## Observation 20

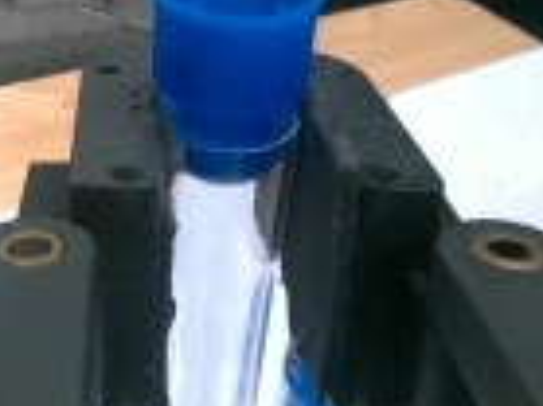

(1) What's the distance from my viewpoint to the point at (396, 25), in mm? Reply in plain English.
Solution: The camera is separated from the point at (396, 25) by 566 millimeters.
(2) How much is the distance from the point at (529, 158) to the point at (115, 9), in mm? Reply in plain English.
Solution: The real-world distance between the point at (529, 158) and the point at (115, 9) is approximately 1532 millimeters.
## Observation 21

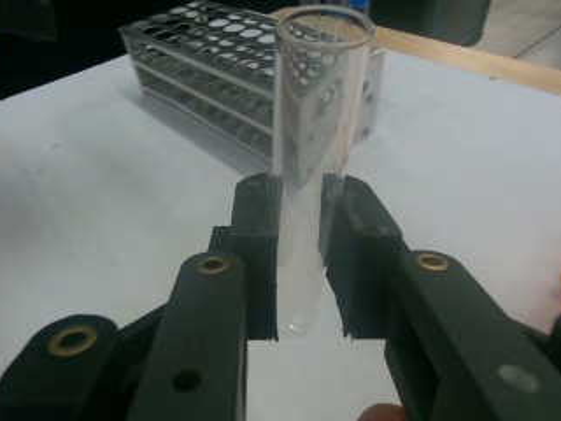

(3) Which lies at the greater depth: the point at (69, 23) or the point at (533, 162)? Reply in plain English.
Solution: Of the point at (69, 23) and the point at (533, 162), the one with the larger depth is the point at (69, 23).
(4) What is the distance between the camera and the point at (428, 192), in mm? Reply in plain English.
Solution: Seen from the camera, the point at (428, 192) lies at a depth of 281 millimeters.
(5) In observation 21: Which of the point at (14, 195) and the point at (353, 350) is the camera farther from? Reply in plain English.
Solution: Of the point at (14, 195) and the point at (353, 350), the one sitting further away is the point at (14, 195).
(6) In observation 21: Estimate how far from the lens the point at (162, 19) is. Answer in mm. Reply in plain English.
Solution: From the lens, the point at (162, 19) is about 384 millimeters away.
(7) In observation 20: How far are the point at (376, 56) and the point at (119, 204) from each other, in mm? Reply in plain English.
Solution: The actual distance between the point at (376, 56) and the point at (119, 204) is close to 459 millimeters.
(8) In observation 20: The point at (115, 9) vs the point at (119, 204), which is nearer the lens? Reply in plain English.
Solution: Of the point at (115, 9) and the point at (119, 204), the camera is closer to the point at (119, 204).
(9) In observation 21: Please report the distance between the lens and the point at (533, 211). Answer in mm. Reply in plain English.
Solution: The camera is separated from the point at (533, 211) by 260 millimeters.
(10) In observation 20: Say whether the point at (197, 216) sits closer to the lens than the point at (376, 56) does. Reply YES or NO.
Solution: YES
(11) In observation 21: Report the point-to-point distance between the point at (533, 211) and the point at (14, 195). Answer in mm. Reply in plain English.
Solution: The distance separating the point at (533, 211) and the point at (14, 195) is roughly 398 millimeters.
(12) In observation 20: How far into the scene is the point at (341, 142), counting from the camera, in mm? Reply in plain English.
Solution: The point at (341, 142) lies at roughly 88 millimeters from the camera.
